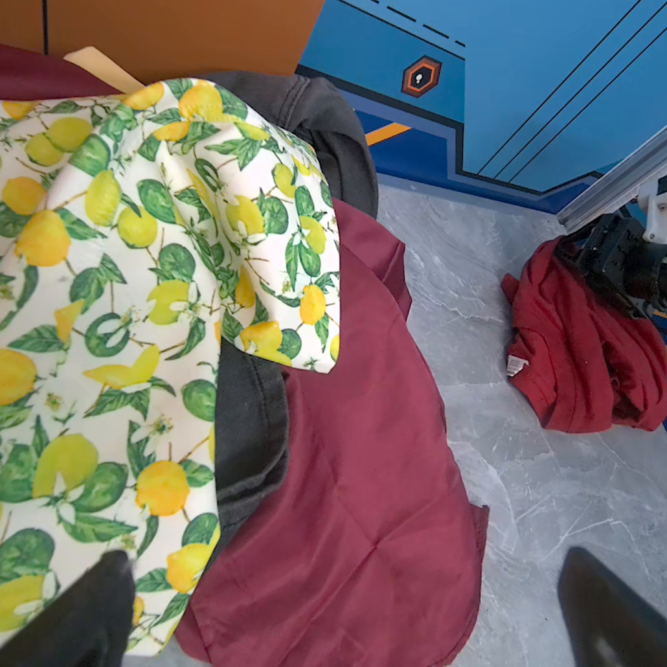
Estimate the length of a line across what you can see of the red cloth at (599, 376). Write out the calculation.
Actual size ~ 25.5 cm
Endpoints: (502, 289), (656, 427)
Size in the image = sqrt((656 - 502)**2 + (427 - 289)**2) = 207 px
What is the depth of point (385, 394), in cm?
31.3
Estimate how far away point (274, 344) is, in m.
0.24
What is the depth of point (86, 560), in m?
0.18
